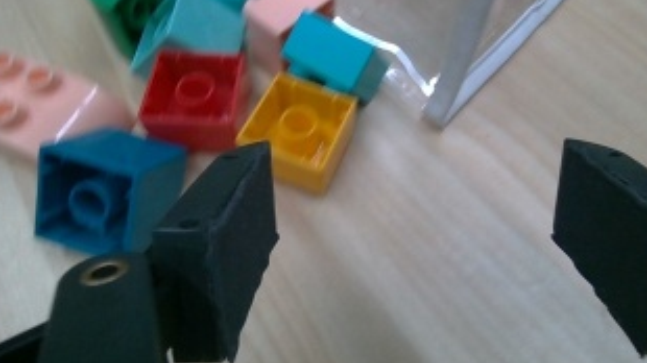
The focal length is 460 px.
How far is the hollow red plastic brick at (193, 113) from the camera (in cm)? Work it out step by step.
True size ≈ 3.5 cm
Edges: (190, 149), (199, 55)
Apparent size = √((199 - 190)² + (149 - 55)²) = 94 px
Distance from the camera = focal length × true size / apparent size = 460 × 3.5 / 94 = 17.1 cm
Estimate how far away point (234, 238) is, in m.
0.07
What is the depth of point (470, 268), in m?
0.16
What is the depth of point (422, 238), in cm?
16.4
